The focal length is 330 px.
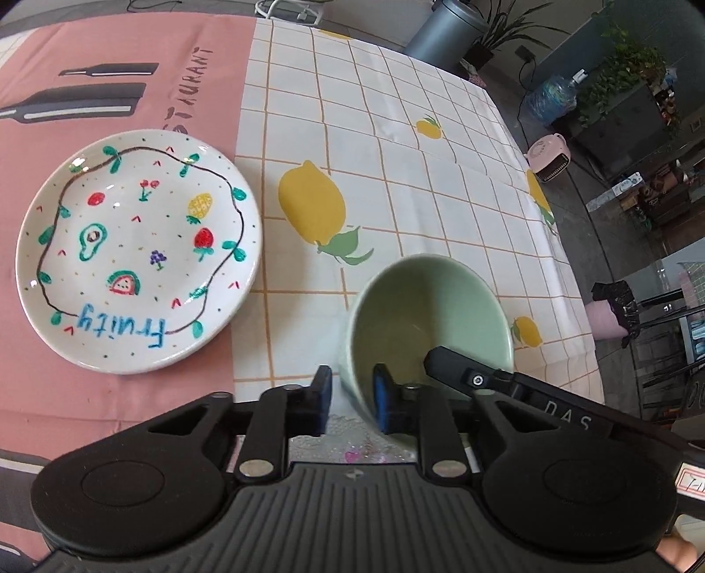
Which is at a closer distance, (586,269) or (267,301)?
(267,301)

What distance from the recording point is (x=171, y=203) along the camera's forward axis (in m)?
0.16

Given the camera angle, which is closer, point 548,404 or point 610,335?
point 548,404

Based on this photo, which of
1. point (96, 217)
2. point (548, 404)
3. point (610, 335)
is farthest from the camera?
point (610, 335)

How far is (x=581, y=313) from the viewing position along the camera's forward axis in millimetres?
345

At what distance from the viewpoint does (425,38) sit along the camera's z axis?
3.771ft

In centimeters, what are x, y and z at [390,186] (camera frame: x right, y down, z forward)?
(3.0, -8.7, 25.6)

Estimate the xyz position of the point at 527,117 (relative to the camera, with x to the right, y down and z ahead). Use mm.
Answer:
(1177, -1191, 1767)

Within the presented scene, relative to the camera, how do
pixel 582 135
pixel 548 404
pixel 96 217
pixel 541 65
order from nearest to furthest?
pixel 548 404 < pixel 96 217 < pixel 541 65 < pixel 582 135

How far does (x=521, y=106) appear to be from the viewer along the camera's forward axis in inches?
70.81

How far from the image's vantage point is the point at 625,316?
914 mm

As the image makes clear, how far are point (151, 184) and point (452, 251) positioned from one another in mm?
229

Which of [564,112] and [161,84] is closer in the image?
[161,84]

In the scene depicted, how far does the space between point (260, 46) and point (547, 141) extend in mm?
1566

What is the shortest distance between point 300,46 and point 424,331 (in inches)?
12.86

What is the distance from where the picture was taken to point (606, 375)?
115.1 cm

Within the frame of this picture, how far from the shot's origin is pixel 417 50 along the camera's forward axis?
1.21m

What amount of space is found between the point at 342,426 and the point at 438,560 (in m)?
0.13

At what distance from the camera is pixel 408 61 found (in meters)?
0.37

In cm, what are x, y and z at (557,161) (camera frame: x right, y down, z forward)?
(97.0, -62.9, 125.8)

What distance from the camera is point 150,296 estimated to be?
14.4cm

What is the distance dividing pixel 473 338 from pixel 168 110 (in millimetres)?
260

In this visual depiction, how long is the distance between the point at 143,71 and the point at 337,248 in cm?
23.1
